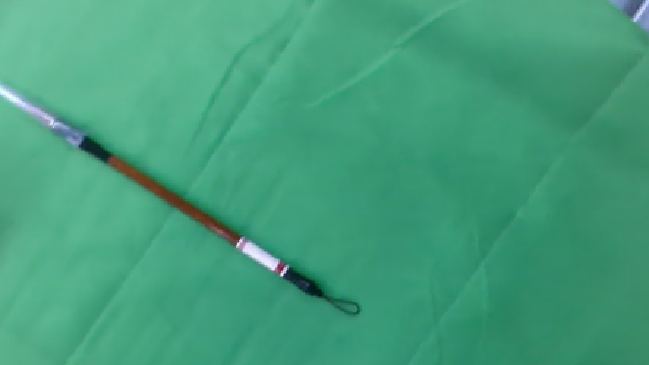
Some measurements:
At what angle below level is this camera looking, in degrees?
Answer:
89
